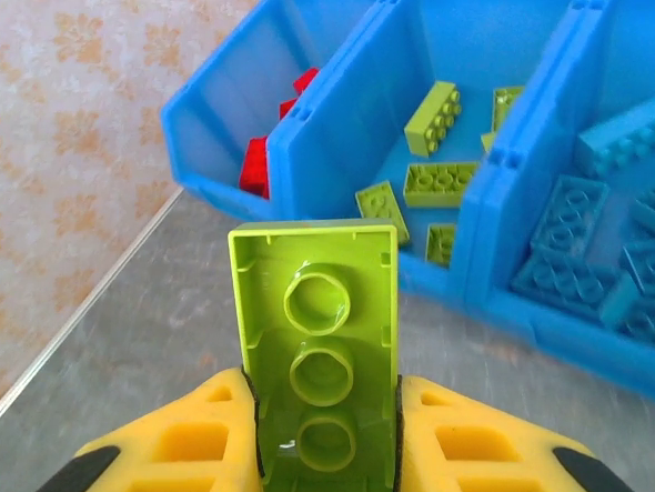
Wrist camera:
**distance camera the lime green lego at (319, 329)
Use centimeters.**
8.4 centimeters.

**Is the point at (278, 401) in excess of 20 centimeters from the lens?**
No.

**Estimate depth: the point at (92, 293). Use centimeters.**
47.2 centimeters.

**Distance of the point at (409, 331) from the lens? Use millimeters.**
324 millimeters.

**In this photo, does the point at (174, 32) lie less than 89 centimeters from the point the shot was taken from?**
Yes.

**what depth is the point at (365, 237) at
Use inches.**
3.2 inches.

